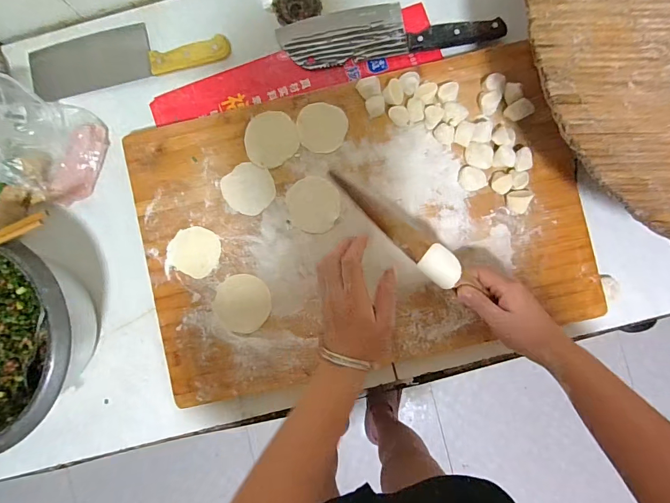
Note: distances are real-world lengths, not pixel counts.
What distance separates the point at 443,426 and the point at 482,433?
12.3cm

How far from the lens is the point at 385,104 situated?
1.619 ft

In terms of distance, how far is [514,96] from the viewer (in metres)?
0.486

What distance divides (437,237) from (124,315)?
0.450m

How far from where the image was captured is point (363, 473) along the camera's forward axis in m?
1.188

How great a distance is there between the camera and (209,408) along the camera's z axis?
1.730 ft

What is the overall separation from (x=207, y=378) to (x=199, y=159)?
0.948 feet

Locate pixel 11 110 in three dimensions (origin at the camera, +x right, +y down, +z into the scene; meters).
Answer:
(-0.424, -0.185, 0.501)

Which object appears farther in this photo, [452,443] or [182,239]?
[452,443]

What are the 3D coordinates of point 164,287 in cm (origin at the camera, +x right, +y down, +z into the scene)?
(-22.6, 4.7, 50.7)

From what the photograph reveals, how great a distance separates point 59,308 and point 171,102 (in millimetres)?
306

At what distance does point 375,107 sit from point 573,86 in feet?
0.725

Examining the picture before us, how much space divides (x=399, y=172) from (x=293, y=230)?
16.0cm

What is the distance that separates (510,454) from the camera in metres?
1.200

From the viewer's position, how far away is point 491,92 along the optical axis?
47.5 cm

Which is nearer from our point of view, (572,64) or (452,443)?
(572,64)

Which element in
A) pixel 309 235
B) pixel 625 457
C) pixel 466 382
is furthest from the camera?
pixel 466 382

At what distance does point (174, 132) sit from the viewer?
0.512 m

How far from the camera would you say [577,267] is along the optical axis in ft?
1.603

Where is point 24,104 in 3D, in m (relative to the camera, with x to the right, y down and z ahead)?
(-0.406, -0.193, 0.499)

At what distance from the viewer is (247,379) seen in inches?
19.66

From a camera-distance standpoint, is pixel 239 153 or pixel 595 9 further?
pixel 239 153

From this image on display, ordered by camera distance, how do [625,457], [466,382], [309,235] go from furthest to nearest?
[466,382], [309,235], [625,457]
